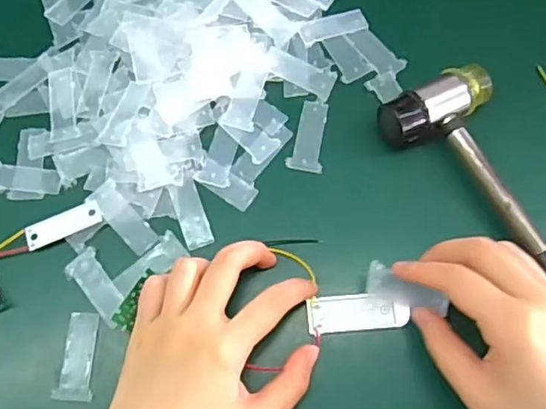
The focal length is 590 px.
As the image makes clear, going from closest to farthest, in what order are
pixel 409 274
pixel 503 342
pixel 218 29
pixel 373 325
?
pixel 503 342
pixel 409 274
pixel 373 325
pixel 218 29

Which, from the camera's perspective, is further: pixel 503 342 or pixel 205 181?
pixel 205 181

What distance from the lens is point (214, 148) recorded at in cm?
37.4

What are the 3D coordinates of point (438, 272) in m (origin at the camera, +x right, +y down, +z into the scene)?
(0.082, 0.033, 0.296)

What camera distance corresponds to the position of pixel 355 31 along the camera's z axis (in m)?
0.397

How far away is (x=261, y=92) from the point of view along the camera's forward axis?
1.226ft

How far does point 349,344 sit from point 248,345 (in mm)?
68

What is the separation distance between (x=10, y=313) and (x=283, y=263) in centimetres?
16.5

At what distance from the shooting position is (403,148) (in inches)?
14.70

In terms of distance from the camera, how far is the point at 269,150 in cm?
37.4

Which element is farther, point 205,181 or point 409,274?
point 205,181

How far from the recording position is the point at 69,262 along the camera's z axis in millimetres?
356

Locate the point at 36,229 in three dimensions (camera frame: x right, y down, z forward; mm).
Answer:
(-144, 15, 361)

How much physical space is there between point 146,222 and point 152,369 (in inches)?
3.60

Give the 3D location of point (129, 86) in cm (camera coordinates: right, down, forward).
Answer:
(-9.3, -7.6, 37.8)

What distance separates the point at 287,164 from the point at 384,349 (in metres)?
0.125

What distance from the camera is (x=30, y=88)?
0.388 m

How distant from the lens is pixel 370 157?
1.226 ft

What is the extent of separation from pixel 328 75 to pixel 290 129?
4.5 centimetres

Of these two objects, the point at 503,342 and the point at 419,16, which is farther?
the point at 419,16

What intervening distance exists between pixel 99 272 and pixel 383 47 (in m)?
0.234

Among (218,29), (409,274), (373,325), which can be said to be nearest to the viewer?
(409,274)

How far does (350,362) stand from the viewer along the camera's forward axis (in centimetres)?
34.3
